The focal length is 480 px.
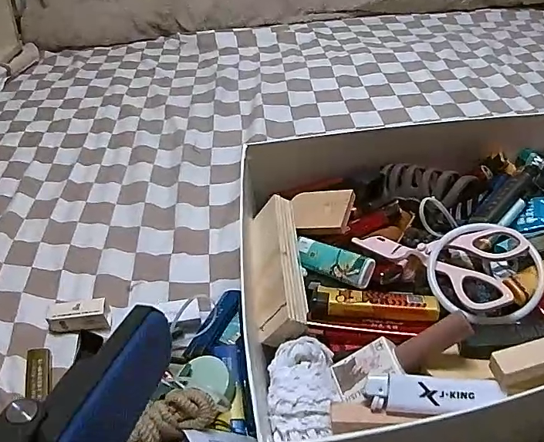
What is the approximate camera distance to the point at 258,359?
0.885 feet

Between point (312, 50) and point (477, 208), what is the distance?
22.07 inches

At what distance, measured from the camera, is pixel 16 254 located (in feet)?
1.550

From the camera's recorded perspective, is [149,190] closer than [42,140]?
Yes

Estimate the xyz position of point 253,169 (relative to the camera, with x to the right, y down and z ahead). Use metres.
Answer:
(-0.016, -0.045, 0.412)

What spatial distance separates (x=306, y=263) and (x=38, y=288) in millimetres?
280

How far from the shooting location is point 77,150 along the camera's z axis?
62.8 centimetres

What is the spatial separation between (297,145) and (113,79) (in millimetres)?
534

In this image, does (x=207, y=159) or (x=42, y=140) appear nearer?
(x=207, y=159)

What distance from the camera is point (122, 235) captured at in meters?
0.501

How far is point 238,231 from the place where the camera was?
1.625 feet

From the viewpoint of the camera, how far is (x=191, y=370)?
34.7 cm

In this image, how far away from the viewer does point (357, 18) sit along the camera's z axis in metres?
0.948

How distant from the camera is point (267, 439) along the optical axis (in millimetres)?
220

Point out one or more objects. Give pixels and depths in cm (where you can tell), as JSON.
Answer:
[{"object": "rope", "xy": [173, 421]}, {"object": "bed", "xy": [369, 62], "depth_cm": 75.5}]

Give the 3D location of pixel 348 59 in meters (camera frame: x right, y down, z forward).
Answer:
(0.126, -0.277, 0.772)

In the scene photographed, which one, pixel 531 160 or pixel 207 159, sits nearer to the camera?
pixel 531 160

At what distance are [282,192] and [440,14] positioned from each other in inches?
29.86
